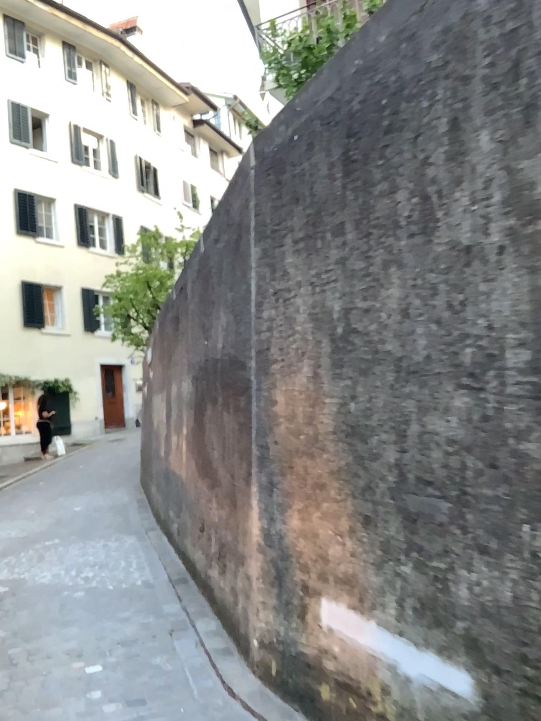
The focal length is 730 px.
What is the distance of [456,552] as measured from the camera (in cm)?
231

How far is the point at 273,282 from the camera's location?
3.68 m

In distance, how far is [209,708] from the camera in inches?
132

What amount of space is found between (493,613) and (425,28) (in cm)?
199

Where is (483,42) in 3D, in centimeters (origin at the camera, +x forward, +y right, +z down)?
(231, 68, -102)

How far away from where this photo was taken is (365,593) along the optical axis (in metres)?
2.76

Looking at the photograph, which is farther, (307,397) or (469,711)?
(307,397)

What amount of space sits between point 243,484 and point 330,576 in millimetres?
1042

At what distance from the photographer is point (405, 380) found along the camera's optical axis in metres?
2.62

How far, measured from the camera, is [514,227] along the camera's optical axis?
215 centimetres

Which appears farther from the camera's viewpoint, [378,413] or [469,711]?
[378,413]

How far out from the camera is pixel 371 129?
288cm

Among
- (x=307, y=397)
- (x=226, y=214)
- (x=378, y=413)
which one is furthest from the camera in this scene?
(x=226, y=214)

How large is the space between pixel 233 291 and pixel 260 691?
7.27 ft

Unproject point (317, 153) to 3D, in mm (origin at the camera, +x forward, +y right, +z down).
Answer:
(3277, 213, -938)

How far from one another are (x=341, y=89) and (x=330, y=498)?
1.73 meters

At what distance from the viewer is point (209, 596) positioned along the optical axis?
4.83m

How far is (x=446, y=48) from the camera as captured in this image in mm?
2491

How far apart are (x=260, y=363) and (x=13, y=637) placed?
2.45m

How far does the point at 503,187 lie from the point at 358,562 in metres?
1.48

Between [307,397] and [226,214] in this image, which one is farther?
[226,214]

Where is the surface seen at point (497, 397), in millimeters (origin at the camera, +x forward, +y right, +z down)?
(2194, 675, 109)

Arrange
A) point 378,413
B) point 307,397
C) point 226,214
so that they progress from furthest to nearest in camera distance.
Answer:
1. point 226,214
2. point 307,397
3. point 378,413
